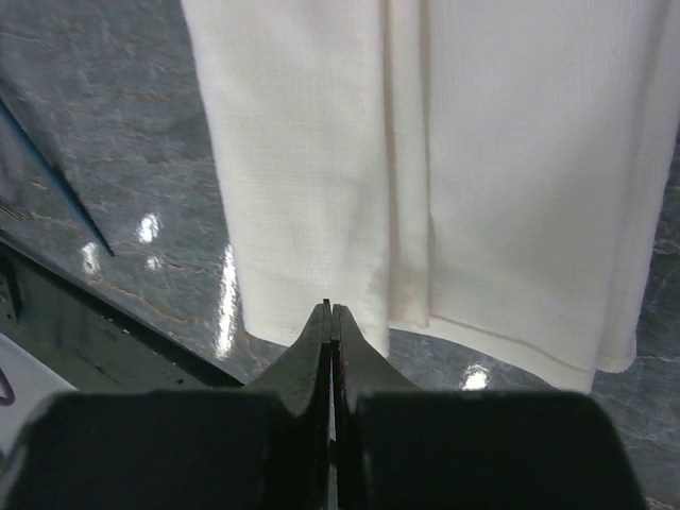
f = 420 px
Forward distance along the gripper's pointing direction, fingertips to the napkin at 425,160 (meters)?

0.04 meters from the fingertips.

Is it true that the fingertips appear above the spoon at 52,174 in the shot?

No.

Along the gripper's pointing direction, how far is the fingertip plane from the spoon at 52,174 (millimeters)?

Looks like 129 millimeters.

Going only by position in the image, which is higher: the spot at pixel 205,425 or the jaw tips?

In the image, the jaw tips appear higher than the spot at pixel 205,425.

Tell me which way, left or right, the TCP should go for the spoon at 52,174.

Pretty sure it's left.

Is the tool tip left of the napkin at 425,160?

yes

